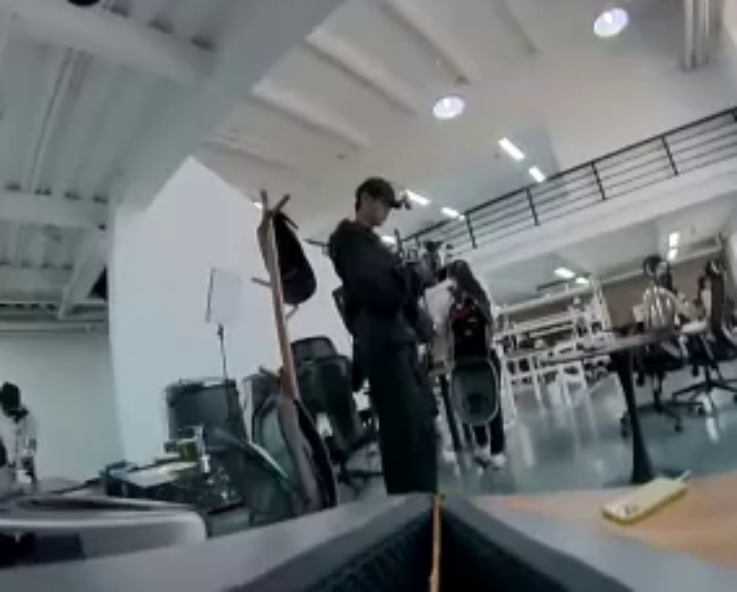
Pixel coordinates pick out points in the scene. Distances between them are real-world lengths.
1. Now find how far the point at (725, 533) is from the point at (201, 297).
Best guess: 12.4 feet.
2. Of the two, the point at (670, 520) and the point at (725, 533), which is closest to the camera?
Closer: the point at (725, 533)
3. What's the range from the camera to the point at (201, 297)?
Around 11.6 feet.
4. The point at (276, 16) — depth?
I'd estimate 5.3 feet.
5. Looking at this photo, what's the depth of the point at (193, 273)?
It's roughly 11.5 feet from the lens.
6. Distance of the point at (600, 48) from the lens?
Roughly 15.4 feet.
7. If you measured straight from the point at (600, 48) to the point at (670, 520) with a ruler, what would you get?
~21.6 feet
